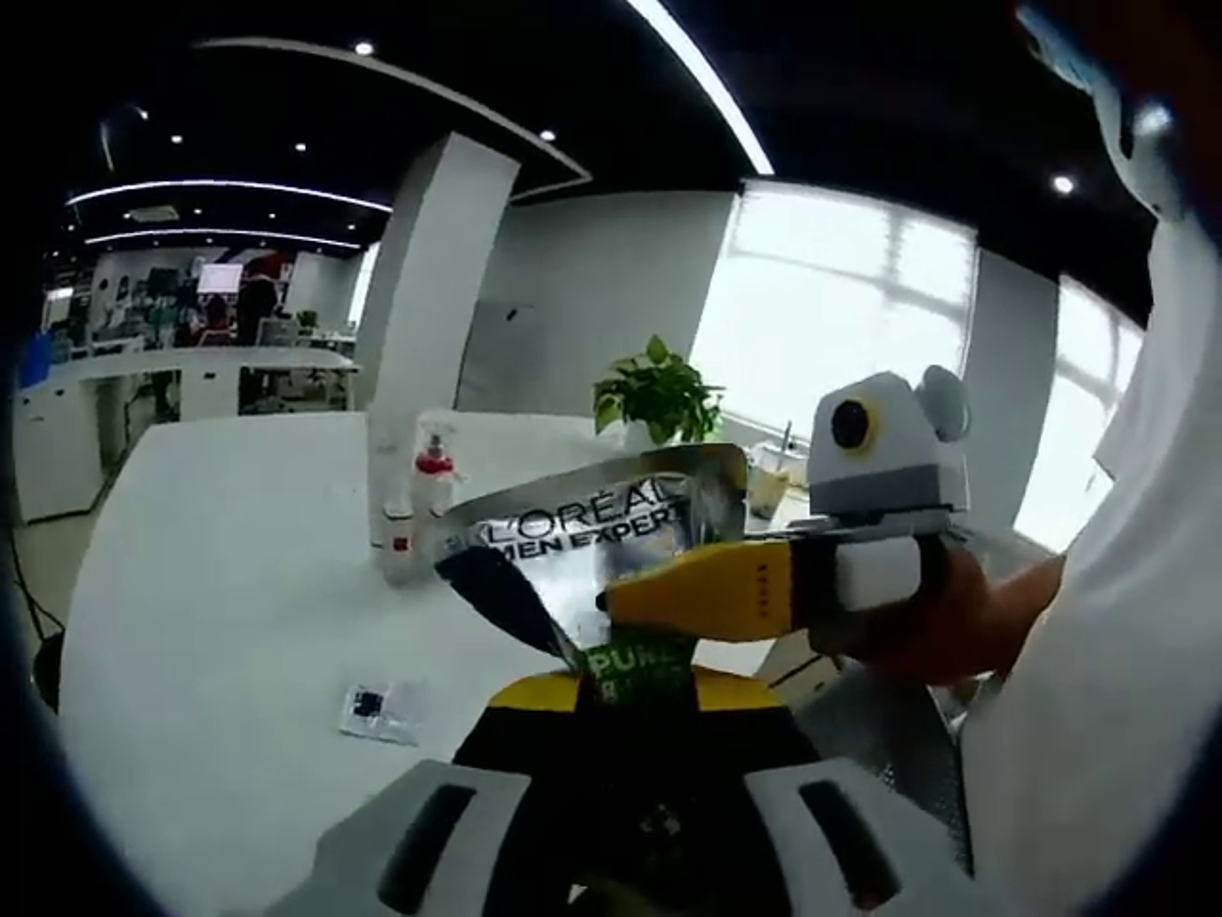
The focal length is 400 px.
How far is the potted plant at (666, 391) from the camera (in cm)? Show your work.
True span: about 28.3 cm
Opposite edges: (628, 437), (689, 366)
Span in pixels = sqrt((689 - 628)^2 + (437 - 366)^2) = 94 px
Depth = focal length * true span / span in pixels = 400 * 28.3 / 94 = 120.4 cm
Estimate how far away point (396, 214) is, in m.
2.161
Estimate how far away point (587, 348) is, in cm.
295.8
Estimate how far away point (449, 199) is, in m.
2.086
